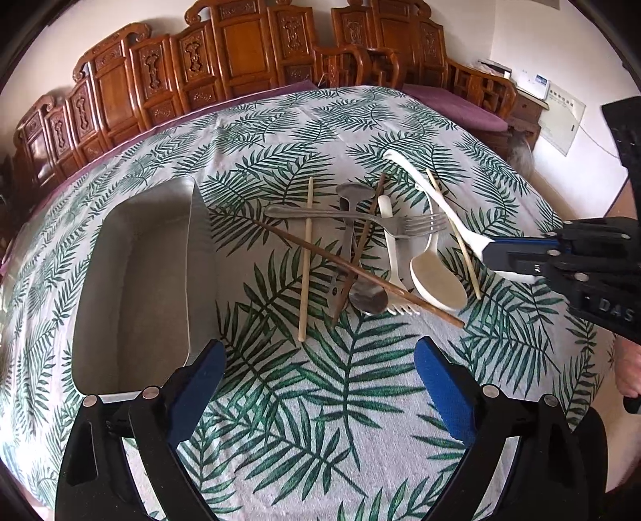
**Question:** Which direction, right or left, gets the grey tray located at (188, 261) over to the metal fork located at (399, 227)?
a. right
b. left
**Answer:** a. right

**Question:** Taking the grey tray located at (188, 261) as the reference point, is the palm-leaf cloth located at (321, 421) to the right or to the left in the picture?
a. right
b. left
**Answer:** a. right

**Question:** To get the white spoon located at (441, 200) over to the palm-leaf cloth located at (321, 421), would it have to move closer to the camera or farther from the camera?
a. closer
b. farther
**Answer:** a. closer

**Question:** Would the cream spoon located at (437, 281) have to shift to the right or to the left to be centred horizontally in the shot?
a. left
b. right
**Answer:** a. left

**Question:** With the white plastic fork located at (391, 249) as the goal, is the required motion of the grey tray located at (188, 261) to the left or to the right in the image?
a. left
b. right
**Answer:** b. right

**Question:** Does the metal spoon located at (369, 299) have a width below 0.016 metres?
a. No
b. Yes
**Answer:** a. No

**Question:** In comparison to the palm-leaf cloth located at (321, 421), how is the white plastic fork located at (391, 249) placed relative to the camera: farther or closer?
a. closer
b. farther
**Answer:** b. farther

